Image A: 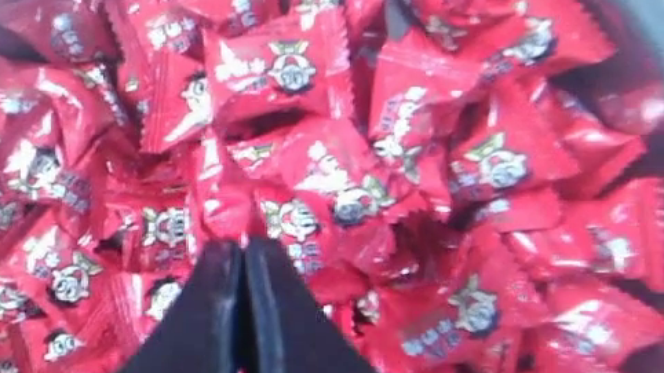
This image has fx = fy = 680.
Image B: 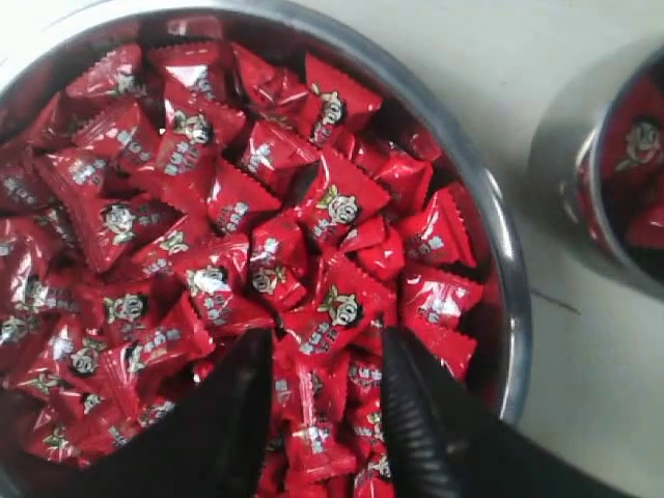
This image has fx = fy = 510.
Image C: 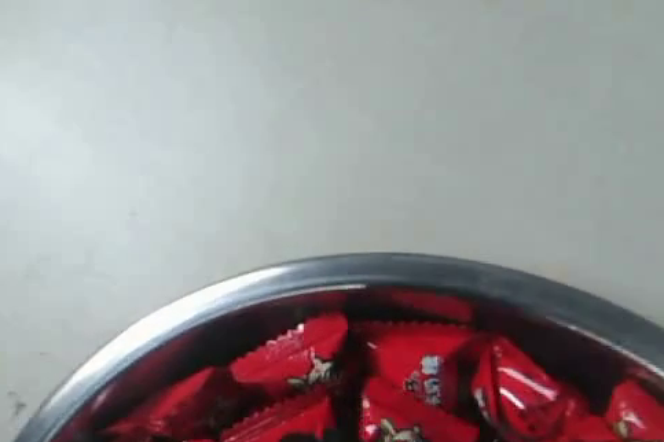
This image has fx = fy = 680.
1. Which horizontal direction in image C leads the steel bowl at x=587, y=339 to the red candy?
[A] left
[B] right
A
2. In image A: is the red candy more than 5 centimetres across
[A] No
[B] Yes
A
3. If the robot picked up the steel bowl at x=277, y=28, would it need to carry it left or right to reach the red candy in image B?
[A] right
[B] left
A
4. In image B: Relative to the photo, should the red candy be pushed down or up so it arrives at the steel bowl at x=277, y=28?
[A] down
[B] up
B
